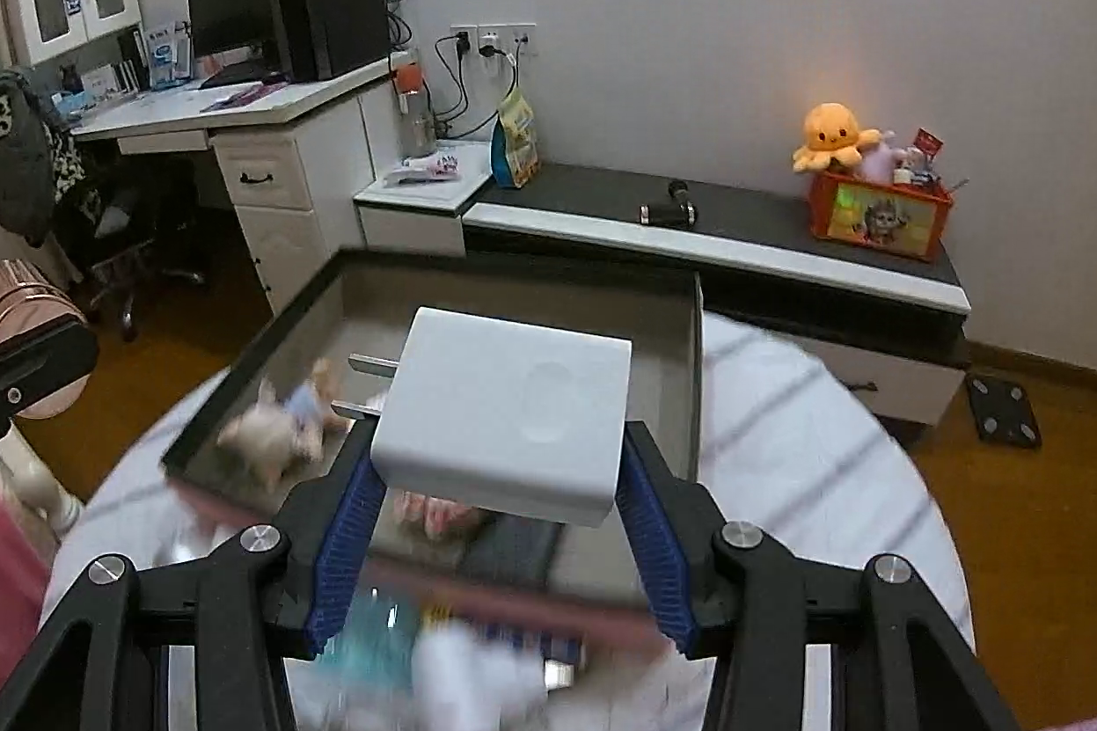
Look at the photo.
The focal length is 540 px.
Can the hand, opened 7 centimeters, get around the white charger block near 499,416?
Yes.

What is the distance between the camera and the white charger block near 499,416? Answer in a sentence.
Its depth is about 10.9 centimeters.

